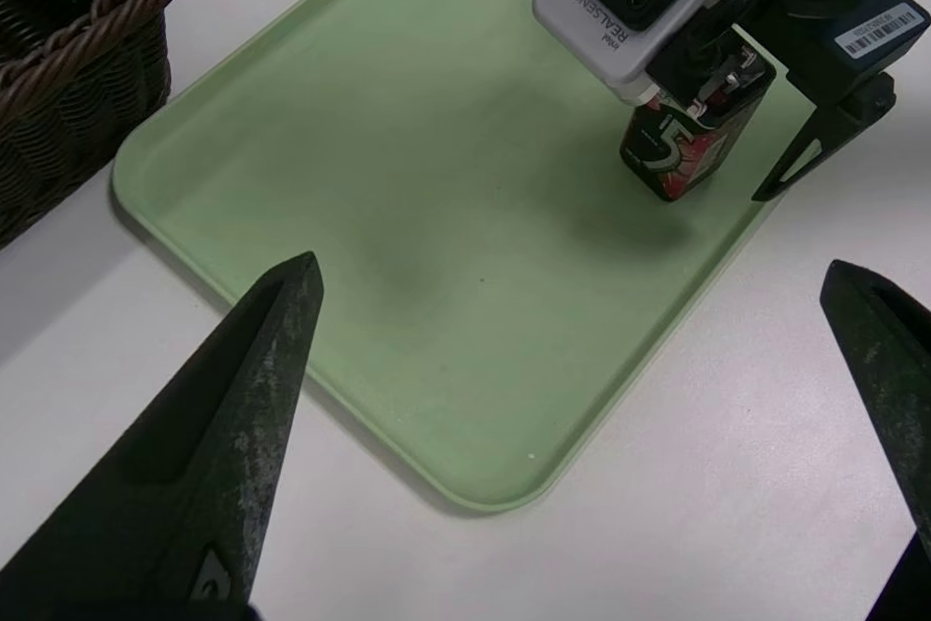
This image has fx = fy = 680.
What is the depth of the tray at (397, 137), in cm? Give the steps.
Physical size ≈ 27.0 cm
Opposite edges: (279, 20), (668, 331)
Apparent size = √((668 − 279)² + (331 − 20)²) = 498 px
Depth = focal length × physical size / apparent size = 680 × 27.0 / 498 = 36.9 cm
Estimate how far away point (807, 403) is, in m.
0.32
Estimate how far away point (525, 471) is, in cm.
30.1
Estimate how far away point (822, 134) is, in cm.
25.2
